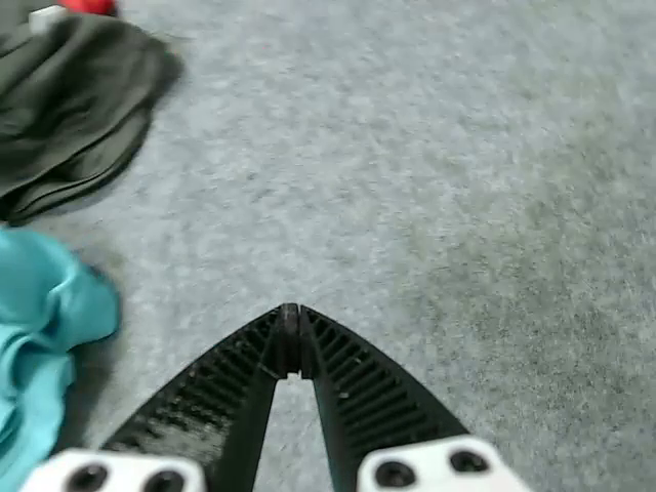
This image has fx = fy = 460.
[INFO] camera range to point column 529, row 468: 18.7 cm
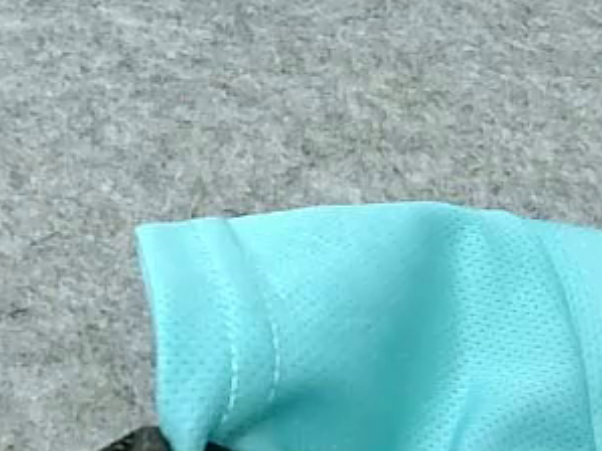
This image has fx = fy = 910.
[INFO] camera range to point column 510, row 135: 22.3 cm
